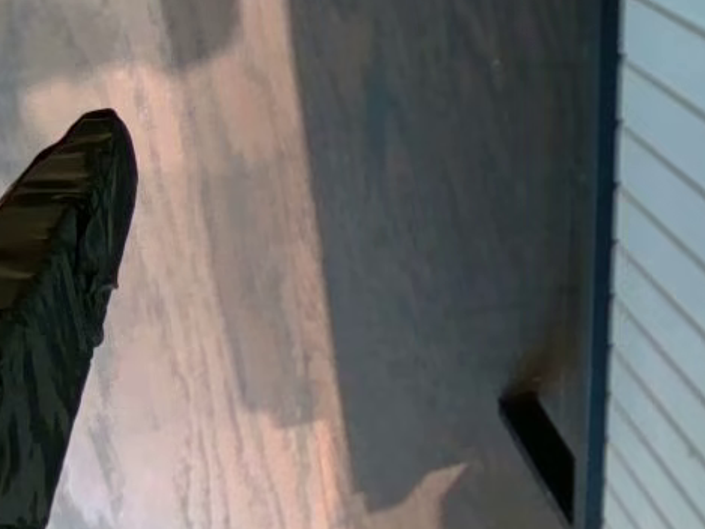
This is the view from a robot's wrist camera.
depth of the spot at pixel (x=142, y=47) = 36.2 cm
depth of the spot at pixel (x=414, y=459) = 49.7 cm
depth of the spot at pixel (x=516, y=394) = 49.4 cm
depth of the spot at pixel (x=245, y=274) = 42.0 cm
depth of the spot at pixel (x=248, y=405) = 45.6 cm
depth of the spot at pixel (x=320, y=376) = 45.8 cm
